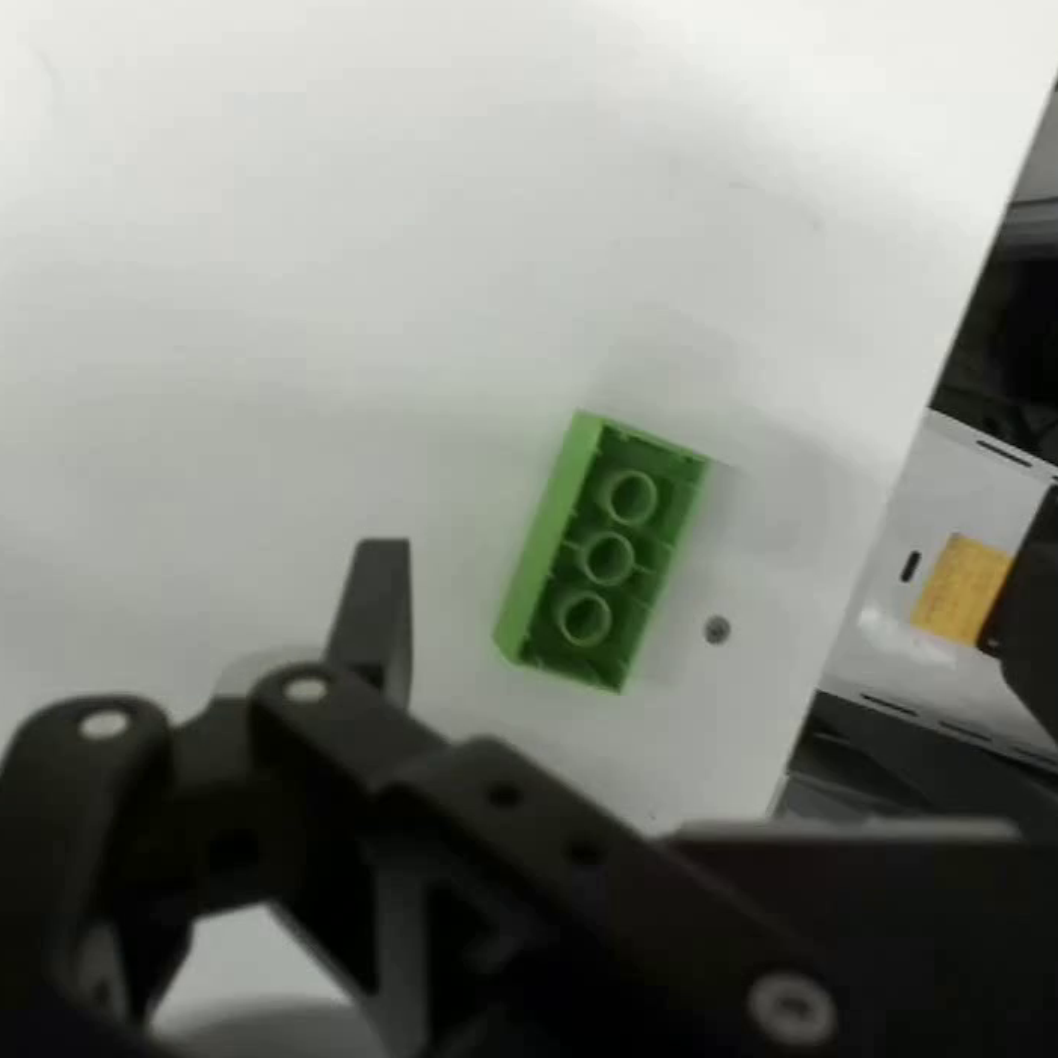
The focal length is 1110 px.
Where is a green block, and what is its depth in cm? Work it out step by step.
Position in the image: (624, 489)
Endpoints: (553, 671), (644, 433)
Size in the image = √((644 − 553)² + (671 − 433)²) = 255 px
Actual size ≈ 6.5 cm
Distance = focal length × actual size ÷ size in the image = 1110 × 6.5 ÷ 255 = 28.3 cm
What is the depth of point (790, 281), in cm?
29.2
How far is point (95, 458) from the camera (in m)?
0.26
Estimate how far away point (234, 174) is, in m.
0.25
